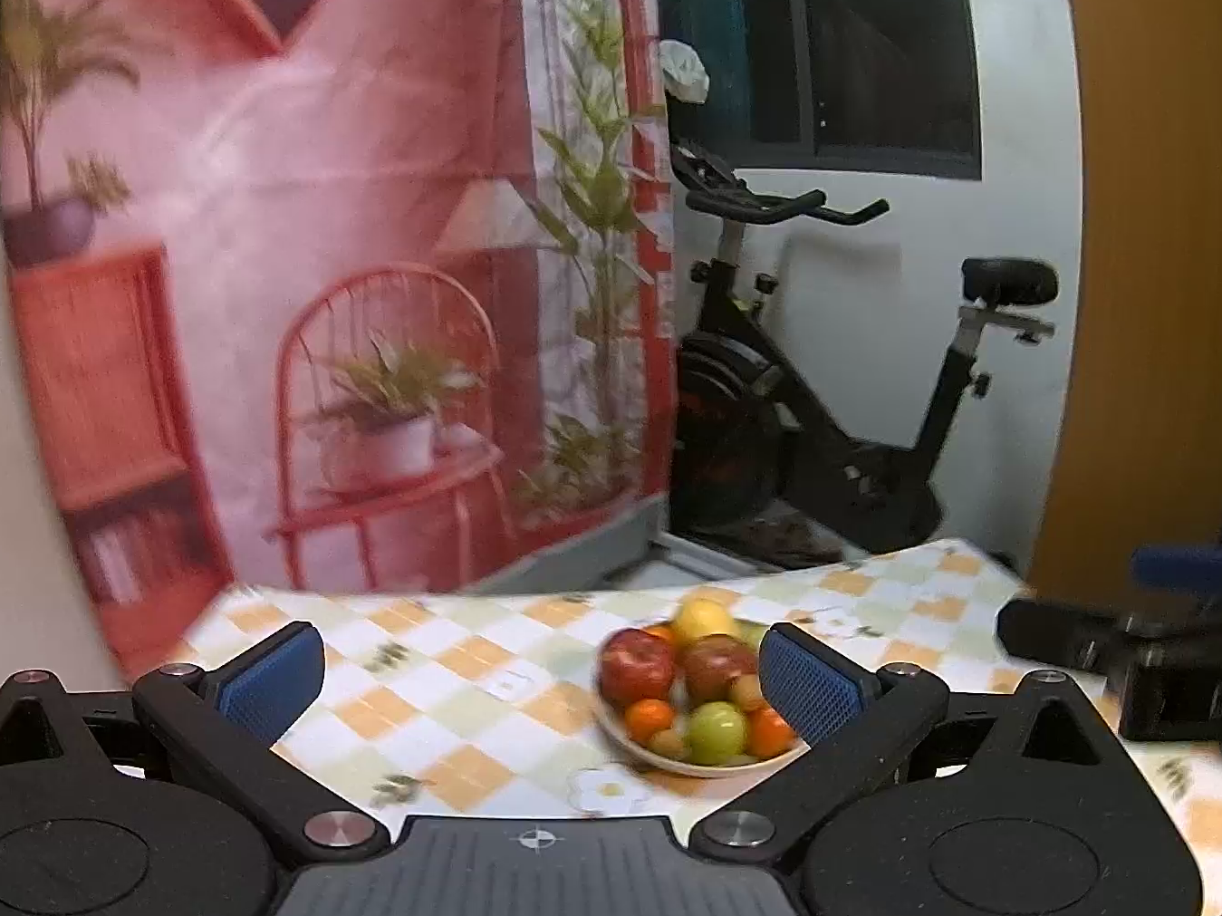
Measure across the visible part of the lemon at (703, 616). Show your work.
Physical span ≈ 4.9 cm
Edge pixels: (671, 626), (726, 610)
Apparent span = sqrt((726 - 671)^2 + (626 - 610)^2) = 57 px
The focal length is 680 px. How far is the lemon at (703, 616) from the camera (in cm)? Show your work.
Distance from the camera = focal length * physical span / apparent span = 680 * 4.9 / 57 = 58.5 cm
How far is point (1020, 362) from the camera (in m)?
1.236
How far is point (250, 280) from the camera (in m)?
0.830
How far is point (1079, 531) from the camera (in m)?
0.769
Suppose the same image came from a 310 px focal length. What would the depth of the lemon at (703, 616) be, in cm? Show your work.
Distance from the camera = focal length * physical span / apparent span = 310 * 4.9 / 57 = 26.6 cm
